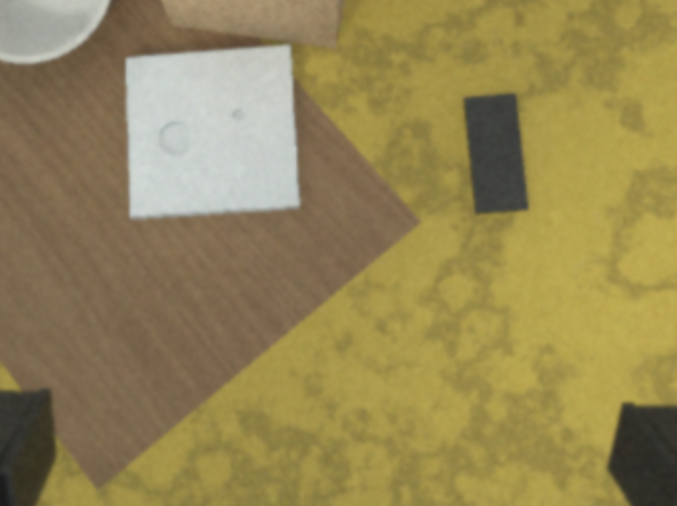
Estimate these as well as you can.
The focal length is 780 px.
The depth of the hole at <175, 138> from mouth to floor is 3 millimetres.
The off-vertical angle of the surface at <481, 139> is 90 degrees.
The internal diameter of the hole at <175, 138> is 20 millimetres.
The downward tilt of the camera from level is 81 degrees.
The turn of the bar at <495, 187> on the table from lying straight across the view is 86 degrees.
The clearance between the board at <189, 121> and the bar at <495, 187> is 93 millimetres.
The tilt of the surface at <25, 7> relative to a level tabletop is 0 degrees.
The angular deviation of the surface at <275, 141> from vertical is 90 degrees.
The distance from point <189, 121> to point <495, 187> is 170 millimetres.
